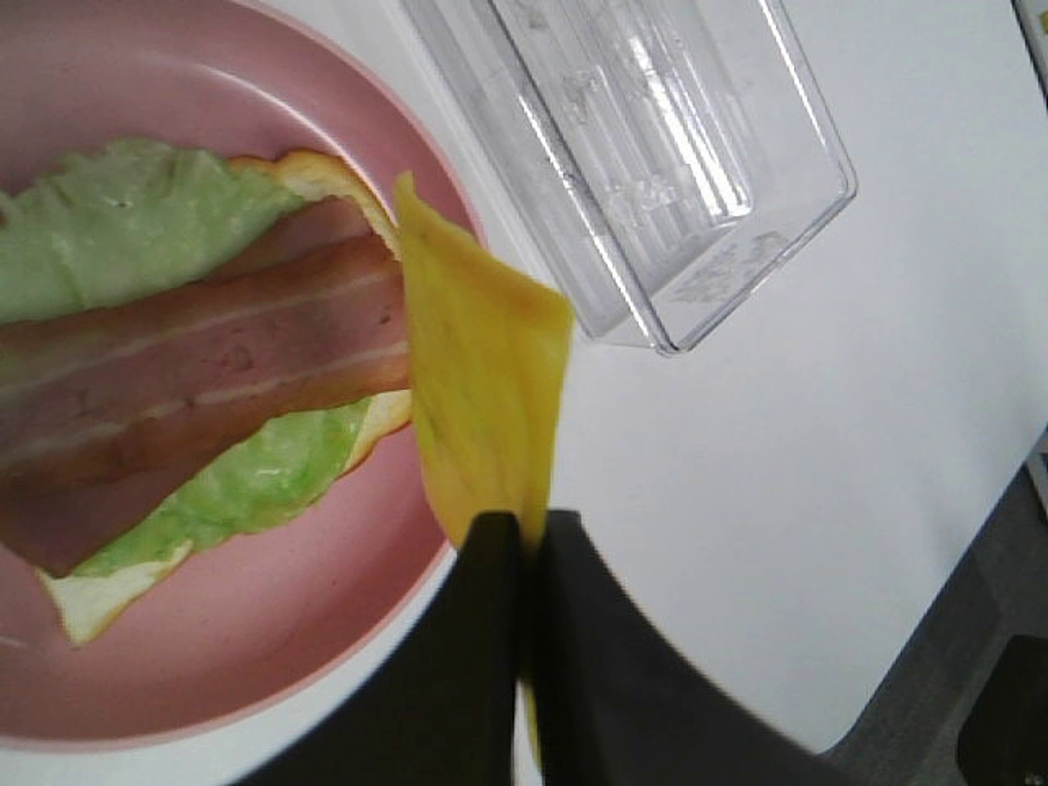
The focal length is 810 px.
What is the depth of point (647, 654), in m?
0.080
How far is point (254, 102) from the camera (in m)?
0.259
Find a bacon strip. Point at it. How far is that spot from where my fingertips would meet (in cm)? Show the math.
Where the fingertips would meet: pixel (520, 569), depth ≈ 12.1 cm
Bacon strip: pixel (166, 377), depth ≈ 22.0 cm
Forward = object depth - fingertip depth = 22.0 - 12.1 = 9.9 cm
Right of the fingertips ≈ -9.6 cm
Down from the fingertips ≈ -2.6 cm
Distance = √(forward² + right² + down²) = √(9.9² + (-9.6)² + (-2.6)²) = 14.0 cm
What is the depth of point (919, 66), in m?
0.472
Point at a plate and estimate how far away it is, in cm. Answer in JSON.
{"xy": [264, 613], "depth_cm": 25.2}
